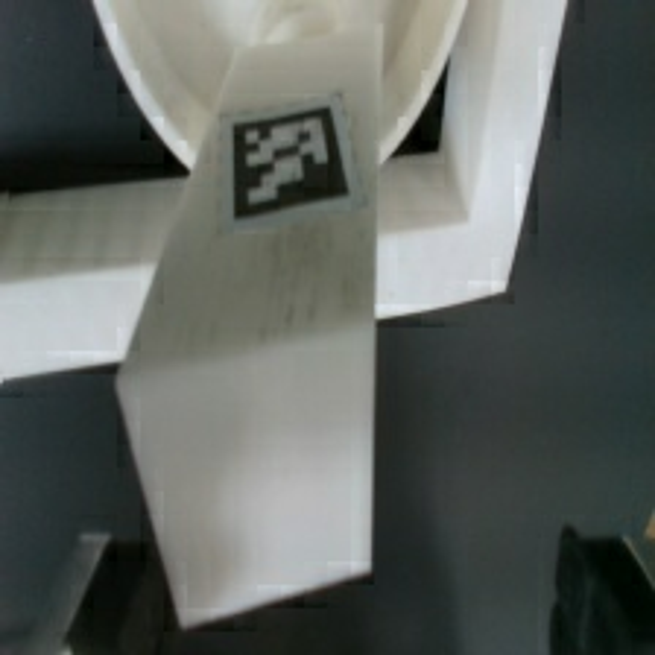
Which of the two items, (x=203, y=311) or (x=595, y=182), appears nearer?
(x=203, y=311)

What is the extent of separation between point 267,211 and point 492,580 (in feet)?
0.839

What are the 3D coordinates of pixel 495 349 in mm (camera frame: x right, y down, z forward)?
(77, 7, 219)

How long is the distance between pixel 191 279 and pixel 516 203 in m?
0.115

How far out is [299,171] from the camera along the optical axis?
94mm

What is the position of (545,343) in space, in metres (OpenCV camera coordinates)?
(0.103, 0.006, 0.224)

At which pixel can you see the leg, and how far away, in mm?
[279, 352], 74 mm

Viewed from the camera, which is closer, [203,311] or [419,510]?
[203,311]

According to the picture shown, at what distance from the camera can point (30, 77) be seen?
0.140 meters

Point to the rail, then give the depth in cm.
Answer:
(65, 293), 13.6 cm

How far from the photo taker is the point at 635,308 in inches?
8.95

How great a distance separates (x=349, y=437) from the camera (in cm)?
8.3

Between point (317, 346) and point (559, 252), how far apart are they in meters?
0.167

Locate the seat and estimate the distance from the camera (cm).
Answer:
[153,65], 12.9 cm

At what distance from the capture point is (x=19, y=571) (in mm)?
213

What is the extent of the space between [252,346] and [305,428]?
0.52 inches

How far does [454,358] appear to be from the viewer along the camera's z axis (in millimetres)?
216

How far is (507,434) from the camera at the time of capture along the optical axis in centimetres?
24.3

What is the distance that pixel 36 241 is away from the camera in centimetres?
14.2

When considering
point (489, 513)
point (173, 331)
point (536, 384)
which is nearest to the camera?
point (173, 331)
